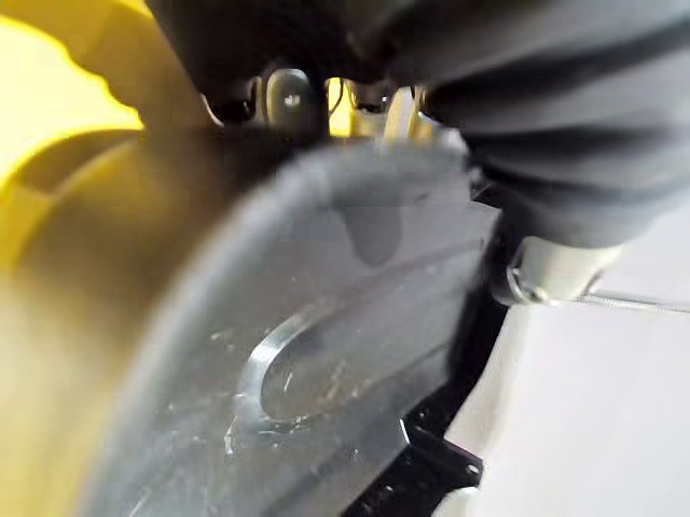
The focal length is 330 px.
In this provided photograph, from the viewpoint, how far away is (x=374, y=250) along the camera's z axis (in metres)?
0.08

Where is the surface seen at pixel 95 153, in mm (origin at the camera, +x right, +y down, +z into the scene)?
(-59, -26, 74)

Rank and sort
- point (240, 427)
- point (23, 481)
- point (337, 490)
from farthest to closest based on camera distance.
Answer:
1. point (337, 490)
2. point (240, 427)
3. point (23, 481)

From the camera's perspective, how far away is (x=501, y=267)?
93 mm

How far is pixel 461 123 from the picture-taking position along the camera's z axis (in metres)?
0.09

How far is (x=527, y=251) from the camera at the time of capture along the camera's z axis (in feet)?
0.26

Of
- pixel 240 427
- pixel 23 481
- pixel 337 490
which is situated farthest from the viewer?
pixel 337 490

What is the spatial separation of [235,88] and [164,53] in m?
0.05

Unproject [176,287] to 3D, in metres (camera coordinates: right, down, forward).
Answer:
(-0.031, 0.003, 0.056)

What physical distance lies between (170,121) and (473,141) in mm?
74

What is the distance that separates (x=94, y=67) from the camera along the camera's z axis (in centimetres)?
10.8

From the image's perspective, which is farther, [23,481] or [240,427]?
[240,427]

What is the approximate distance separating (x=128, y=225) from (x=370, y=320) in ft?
0.19

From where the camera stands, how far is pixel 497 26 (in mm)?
65

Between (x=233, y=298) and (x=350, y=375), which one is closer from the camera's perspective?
(x=233, y=298)

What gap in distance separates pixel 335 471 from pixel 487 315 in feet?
0.28

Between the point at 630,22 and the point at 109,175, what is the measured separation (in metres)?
0.09

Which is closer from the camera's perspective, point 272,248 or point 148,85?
point 272,248

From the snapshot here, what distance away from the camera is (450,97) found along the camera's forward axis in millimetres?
70

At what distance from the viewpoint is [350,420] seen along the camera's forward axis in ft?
0.35

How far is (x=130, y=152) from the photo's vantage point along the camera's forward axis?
0.07 meters

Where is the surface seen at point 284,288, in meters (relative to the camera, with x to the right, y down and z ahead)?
(-0.015, 0.004, 0.068)
